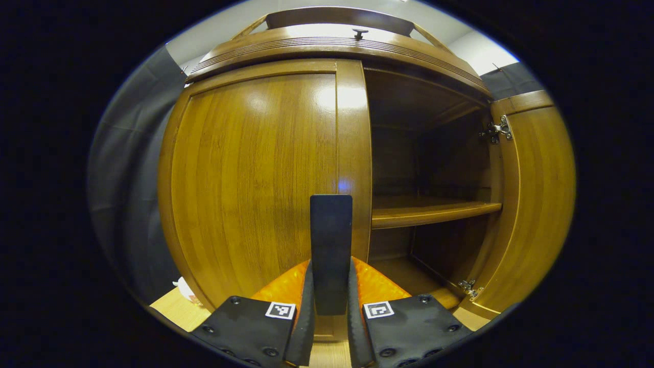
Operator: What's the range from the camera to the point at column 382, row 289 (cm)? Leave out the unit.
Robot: 8.1
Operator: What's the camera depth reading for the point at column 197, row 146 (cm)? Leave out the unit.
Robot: 13.7
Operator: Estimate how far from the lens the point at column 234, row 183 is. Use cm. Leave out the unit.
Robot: 14.1
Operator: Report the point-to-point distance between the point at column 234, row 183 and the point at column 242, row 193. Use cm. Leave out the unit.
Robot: 1.5
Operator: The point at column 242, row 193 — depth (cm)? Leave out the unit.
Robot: 14.2
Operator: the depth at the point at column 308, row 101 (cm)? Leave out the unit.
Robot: 14.2
